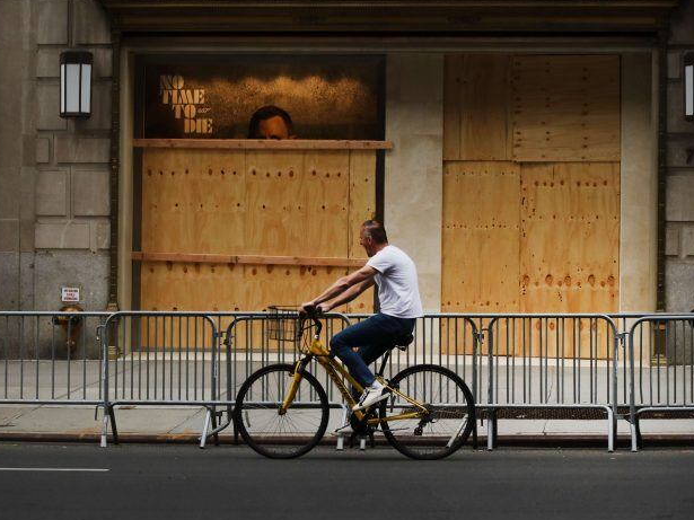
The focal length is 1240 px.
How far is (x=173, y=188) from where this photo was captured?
1614 centimetres

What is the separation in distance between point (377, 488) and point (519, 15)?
855 centimetres

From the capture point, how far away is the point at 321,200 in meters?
15.9

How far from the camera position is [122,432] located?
36.0ft

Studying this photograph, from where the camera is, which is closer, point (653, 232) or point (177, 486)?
point (177, 486)

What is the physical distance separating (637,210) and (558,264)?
1.20 meters

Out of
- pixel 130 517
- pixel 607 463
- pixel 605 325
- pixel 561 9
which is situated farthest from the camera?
pixel 561 9

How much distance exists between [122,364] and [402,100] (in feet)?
19.8

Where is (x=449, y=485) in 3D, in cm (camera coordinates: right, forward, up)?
(70, 841, -154)

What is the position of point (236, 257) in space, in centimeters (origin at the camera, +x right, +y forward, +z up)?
(-143, 1600, 3)

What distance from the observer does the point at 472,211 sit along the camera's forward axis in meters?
15.8

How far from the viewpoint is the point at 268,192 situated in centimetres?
1600

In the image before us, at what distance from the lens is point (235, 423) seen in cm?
994

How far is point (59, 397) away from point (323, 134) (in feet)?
19.7

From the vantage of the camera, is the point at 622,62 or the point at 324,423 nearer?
the point at 324,423

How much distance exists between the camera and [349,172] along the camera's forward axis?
1589 centimetres

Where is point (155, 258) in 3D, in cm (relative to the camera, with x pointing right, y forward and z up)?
(-250, 1612, 1)

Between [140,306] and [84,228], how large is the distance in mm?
1258

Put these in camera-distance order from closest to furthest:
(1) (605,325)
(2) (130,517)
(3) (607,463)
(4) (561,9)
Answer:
(2) (130,517) → (3) (607,463) → (1) (605,325) → (4) (561,9)

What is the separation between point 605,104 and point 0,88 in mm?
7774

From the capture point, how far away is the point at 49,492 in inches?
318

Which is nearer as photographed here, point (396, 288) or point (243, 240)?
point (396, 288)

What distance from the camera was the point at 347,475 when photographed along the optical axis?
888cm
